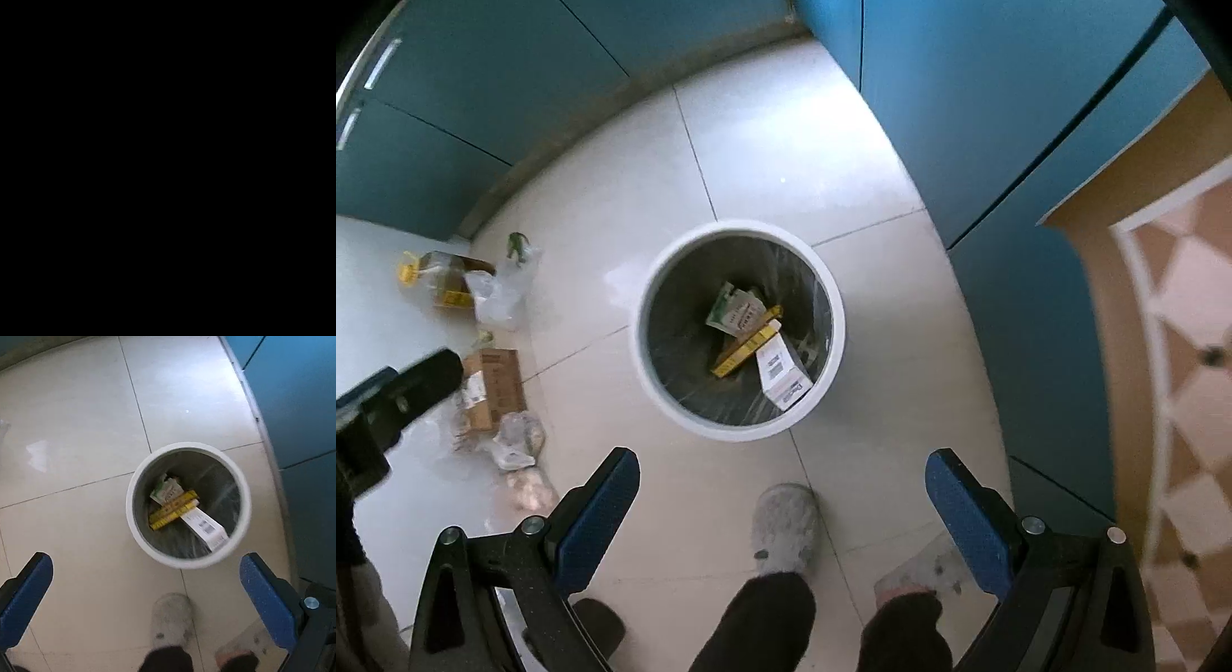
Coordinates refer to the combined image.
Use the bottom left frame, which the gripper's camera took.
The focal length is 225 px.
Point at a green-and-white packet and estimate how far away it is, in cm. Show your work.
Position in the image: (165, 491)
Edge pixels: (159, 504), (176, 479)
Size in the image = √((176 - 159)² + (504 - 479)²) = 30 px
True size ≈ 7.7 cm
Depth = focal length · true size / size in the image = 225 · 7.7 / 30 = 57.8 cm
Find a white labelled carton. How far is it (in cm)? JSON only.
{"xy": [208, 531], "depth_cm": 44.0}
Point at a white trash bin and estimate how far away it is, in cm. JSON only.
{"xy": [243, 491], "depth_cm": 41.8}
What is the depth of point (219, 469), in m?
0.455
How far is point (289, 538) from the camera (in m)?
0.577
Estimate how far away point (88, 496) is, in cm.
67.4
